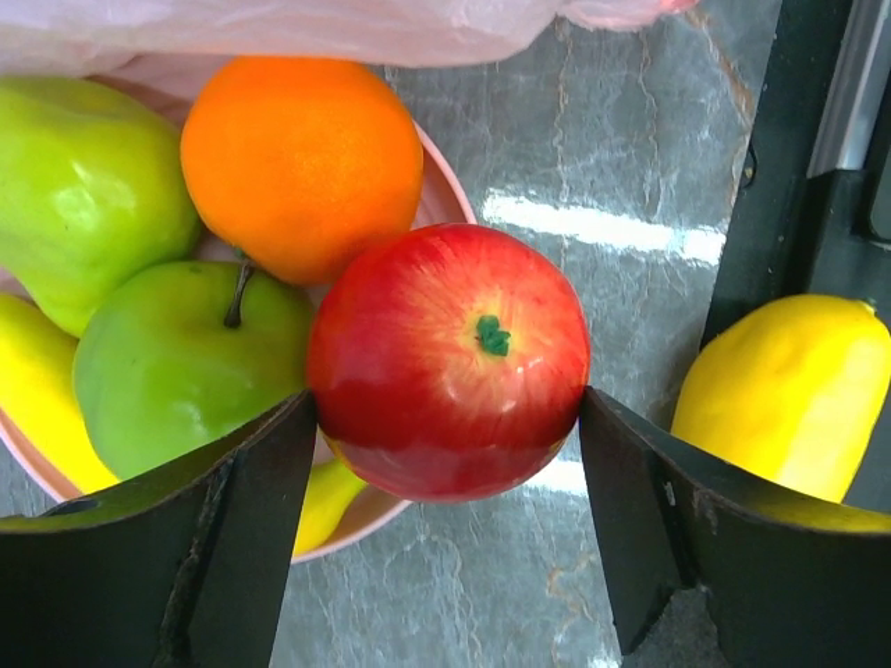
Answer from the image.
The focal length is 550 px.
[request] Would denying that the yellow mango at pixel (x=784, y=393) is to the left of the green apple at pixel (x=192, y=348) be a mistake?
[reply] no
[request] In the camera view, is neither 'the gripper is left of the green apple' nor 'the green apple is right of the gripper' false?
[reply] no
[request] Which half of the photo, right or left, would you crop off to get rid of the part of the fruit-printed cloth at pixel (x=78, y=38)?
[reply] left
[request] Pushing it toward the image centre, which direction does the yellow mango go: right or left?
[reply] left
